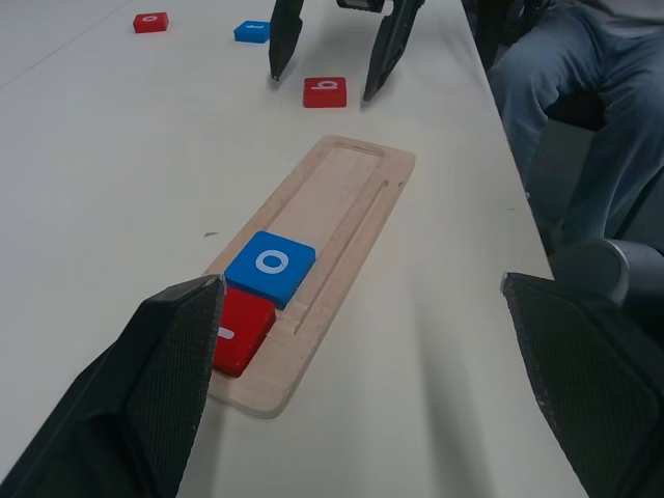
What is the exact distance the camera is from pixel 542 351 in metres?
0.087

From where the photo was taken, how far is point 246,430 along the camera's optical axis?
134 mm

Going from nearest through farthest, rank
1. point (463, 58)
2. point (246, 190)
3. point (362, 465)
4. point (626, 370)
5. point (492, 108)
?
point (626, 370)
point (362, 465)
point (246, 190)
point (492, 108)
point (463, 58)

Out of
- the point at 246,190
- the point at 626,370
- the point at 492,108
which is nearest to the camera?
the point at 626,370

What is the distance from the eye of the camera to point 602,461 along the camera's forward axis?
0.230ft

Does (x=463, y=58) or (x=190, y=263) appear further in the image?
(x=463, y=58)

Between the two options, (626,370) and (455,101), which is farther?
(455,101)

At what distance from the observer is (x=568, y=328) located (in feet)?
0.247

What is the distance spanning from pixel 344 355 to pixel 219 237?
0.085 meters

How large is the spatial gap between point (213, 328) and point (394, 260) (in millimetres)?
109

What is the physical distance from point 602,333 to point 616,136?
1.050m

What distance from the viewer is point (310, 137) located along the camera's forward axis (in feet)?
0.831

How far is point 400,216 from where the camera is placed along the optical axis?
0.683 ft

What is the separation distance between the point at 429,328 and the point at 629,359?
99 millimetres

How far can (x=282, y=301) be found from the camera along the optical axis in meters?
0.152

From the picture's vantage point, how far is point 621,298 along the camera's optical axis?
312 mm

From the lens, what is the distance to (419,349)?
15.6cm

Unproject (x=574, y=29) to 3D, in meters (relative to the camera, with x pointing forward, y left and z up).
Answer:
(0.923, -0.552, 0.504)

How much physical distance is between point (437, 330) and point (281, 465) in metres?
0.075

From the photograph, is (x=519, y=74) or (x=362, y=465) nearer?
(x=362, y=465)

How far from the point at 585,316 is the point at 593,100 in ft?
3.545

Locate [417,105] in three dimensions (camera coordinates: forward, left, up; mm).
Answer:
(282, -59, 100)

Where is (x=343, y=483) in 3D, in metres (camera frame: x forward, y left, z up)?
(0.124, -0.004, -0.071)
